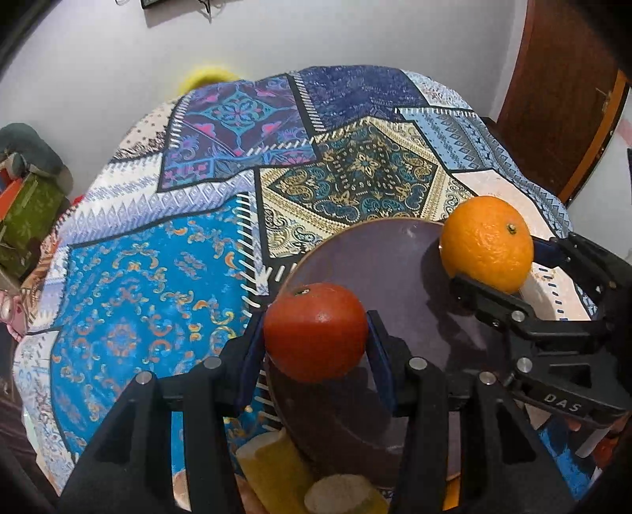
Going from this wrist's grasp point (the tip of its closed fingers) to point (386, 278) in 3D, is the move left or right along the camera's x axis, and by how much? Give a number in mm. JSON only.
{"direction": "right", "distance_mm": 50}

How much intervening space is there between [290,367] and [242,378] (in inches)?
1.15

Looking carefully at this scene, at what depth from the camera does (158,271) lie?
0.607 ft

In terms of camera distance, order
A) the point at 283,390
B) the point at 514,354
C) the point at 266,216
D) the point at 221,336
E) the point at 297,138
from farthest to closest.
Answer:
1. the point at 297,138
2. the point at 266,216
3. the point at 221,336
4. the point at 283,390
5. the point at 514,354

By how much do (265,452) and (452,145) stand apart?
0.393m

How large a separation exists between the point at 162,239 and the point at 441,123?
40.5cm

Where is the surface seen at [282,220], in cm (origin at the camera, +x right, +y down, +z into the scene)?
(-3.2, -3.2, 22.1)

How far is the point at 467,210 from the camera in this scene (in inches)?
4.64

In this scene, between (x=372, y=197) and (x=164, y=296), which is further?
(x=372, y=197)

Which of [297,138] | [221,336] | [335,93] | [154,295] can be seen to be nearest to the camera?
[221,336]

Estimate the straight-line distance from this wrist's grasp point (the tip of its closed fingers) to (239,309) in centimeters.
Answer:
6.0

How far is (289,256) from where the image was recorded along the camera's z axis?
200 mm

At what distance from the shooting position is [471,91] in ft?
3.935

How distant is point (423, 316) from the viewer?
0.157m

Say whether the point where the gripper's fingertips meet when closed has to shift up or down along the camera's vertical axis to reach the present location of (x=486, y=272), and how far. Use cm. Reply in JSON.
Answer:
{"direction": "up", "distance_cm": 2.6}

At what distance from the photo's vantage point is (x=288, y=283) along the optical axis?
0.163 m

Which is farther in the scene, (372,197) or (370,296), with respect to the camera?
(372,197)

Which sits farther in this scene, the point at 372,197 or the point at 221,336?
the point at 372,197

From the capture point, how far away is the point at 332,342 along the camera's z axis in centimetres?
9.1

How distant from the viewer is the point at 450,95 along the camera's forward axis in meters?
0.327

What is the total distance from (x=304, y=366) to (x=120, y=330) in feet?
0.536

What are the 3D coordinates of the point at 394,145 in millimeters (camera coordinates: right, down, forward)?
(98, -138, 273)

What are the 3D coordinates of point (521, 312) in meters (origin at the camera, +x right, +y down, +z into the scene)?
(0.095, 0.027, 0.080)

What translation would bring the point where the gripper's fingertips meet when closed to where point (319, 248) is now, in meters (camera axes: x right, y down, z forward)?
(0.002, -0.040, 0.044)

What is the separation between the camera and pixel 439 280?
16.6 cm

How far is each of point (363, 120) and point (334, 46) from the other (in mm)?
976

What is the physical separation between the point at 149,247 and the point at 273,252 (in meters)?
0.131
